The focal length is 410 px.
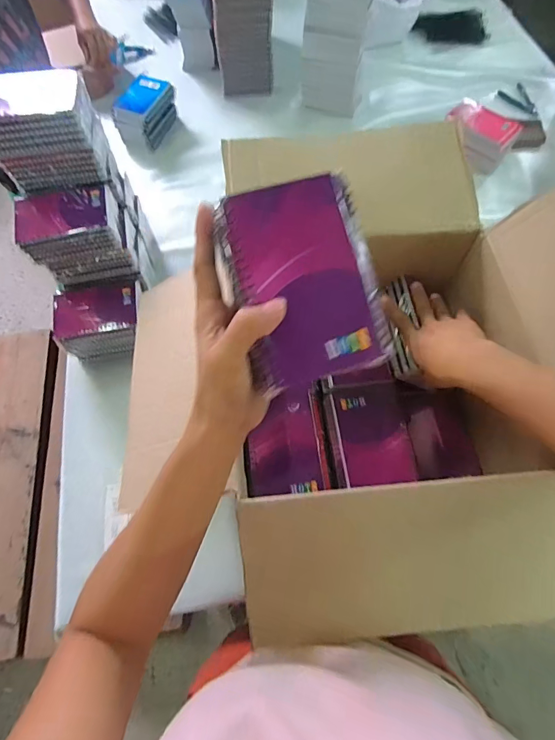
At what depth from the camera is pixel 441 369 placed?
0.42 meters

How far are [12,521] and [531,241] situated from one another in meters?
1.59

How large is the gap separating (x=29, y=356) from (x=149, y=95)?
1.10m

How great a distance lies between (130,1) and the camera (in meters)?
1.34

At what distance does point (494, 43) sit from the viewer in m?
1.22

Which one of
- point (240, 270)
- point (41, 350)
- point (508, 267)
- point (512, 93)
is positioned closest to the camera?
point (240, 270)

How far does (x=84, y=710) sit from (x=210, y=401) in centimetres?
22.1

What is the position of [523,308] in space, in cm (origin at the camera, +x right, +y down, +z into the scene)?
(25.0, -6.3, 41.9)

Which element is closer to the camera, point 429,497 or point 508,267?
point 429,497

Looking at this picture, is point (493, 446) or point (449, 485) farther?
point (493, 446)

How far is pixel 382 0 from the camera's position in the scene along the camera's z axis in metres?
1.09

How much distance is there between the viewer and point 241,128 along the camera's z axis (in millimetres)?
1088

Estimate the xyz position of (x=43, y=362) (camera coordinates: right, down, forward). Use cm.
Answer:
(-91.4, -3.1, 155.6)

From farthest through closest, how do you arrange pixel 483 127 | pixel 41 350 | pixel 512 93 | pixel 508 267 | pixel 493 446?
pixel 41 350 > pixel 512 93 > pixel 483 127 > pixel 493 446 > pixel 508 267

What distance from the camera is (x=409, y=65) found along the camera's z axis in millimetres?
1216

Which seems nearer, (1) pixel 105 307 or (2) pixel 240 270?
(2) pixel 240 270

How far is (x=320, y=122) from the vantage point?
1.08 metres

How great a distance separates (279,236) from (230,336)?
0.08 m

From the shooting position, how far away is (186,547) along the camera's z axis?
0.32 metres

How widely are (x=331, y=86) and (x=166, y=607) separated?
116.2 centimetres

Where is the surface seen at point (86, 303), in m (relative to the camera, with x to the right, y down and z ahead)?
(-0.327, -0.114, 0.680)

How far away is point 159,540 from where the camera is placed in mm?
299

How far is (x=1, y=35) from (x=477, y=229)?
130.2cm
